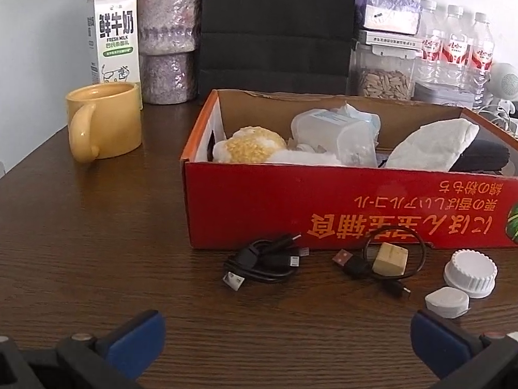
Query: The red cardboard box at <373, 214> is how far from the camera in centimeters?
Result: ~27.4 cm
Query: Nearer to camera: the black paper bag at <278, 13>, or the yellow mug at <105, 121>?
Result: the yellow mug
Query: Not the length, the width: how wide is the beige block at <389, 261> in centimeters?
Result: ~2.3 cm
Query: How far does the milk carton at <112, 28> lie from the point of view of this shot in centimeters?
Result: ~51.1 cm
